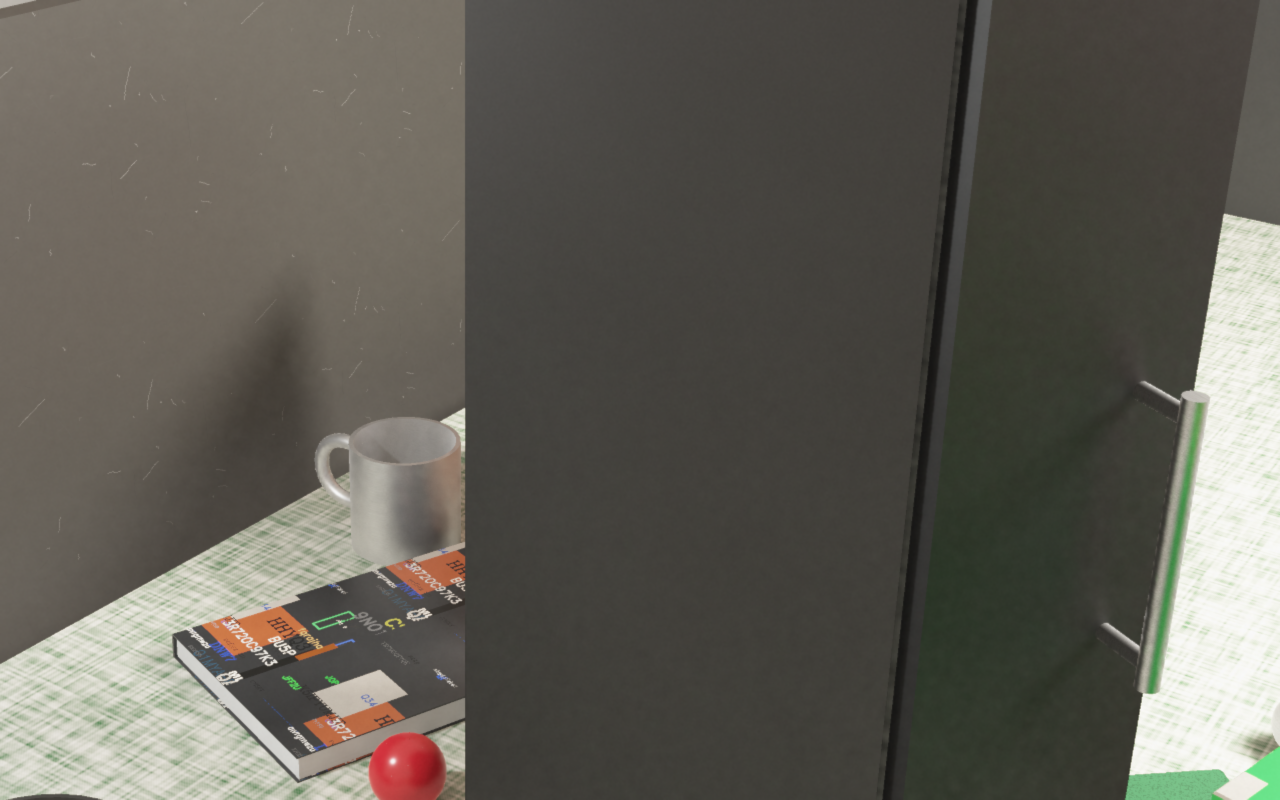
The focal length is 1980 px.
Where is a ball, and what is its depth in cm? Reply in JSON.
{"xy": [407, 768], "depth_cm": 106.6}
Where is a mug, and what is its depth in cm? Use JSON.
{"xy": [398, 493], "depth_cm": 131.1}
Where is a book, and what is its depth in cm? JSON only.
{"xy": [341, 663], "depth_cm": 119.1}
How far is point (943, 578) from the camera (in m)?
0.778
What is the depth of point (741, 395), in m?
0.783
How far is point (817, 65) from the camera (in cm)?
71.8
